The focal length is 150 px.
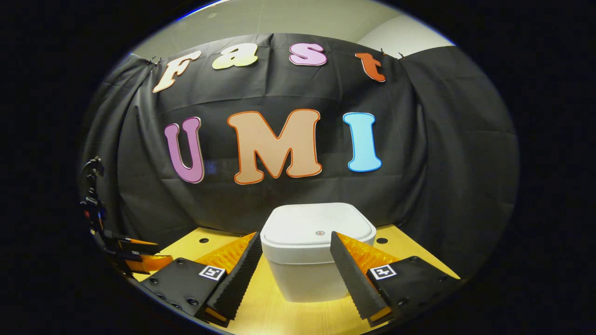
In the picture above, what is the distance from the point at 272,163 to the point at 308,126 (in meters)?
0.207

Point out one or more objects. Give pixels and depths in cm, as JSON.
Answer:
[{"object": "bin", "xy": [307, 274], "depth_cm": 20.1}]

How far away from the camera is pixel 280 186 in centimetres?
58.0

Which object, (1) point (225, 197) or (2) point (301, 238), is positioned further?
(1) point (225, 197)

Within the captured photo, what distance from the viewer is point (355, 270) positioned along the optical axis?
7.2 cm

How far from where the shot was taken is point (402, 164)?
577 millimetres

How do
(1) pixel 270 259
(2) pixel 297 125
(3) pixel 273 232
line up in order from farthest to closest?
(2) pixel 297 125
(3) pixel 273 232
(1) pixel 270 259

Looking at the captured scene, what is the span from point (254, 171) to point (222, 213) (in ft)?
0.938

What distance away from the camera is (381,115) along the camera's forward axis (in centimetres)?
57.4

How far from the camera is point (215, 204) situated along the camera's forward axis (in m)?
0.575

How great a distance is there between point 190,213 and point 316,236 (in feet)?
2.333

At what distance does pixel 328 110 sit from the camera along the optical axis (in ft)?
1.813

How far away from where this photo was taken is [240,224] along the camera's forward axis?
61.0cm

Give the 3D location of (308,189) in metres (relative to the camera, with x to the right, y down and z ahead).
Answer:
(0.042, 0.077, 0.603)

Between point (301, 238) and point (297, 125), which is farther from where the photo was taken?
point (297, 125)

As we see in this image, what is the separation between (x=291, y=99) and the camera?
1.696ft

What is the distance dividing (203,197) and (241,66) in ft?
2.224

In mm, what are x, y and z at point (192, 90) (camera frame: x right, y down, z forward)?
(-471, -417, 436)
